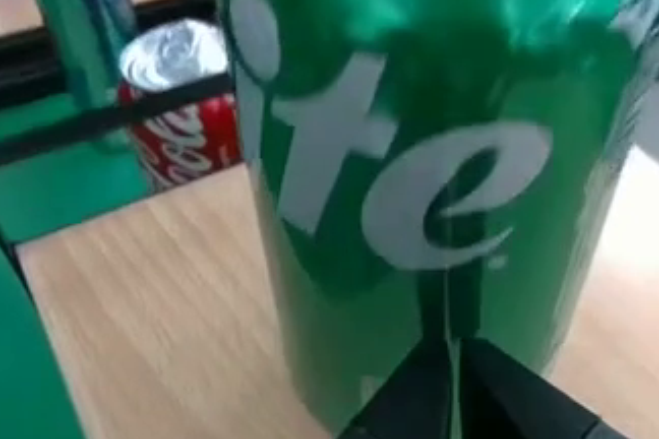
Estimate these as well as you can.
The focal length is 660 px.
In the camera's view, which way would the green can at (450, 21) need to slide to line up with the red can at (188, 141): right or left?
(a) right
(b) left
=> (b) left
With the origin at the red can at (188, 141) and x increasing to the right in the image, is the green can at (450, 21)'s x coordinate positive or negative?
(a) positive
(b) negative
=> (a) positive
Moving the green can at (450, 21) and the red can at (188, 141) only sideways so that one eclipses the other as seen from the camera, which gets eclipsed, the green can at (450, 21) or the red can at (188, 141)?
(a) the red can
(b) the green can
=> (a) the red can
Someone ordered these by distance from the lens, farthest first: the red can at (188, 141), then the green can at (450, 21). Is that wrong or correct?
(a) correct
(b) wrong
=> (a) correct
